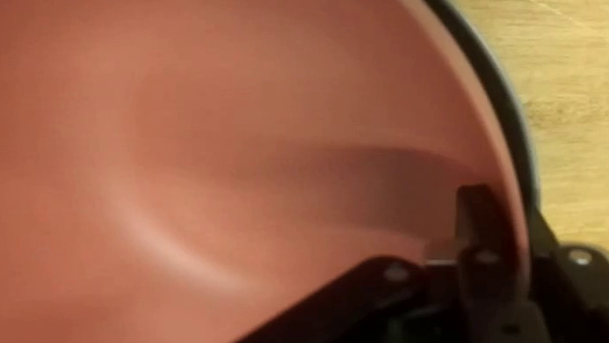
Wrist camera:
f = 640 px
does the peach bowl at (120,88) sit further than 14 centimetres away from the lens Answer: yes
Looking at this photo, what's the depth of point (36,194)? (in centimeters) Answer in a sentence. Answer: The camera sees point (36,194) at a depth of 20.9 centimetres.
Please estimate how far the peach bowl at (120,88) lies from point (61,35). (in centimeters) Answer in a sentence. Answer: The 3D distance between the peach bowl at (120,88) and point (61,35) comes to 2.3 centimetres.
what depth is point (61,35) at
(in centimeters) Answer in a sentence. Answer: The camera's distance to point (61,35) comes out to 18.4 centimetres.
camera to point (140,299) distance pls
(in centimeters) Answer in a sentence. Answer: The camera is separated from point (140,299) by 22.2 centimetres.
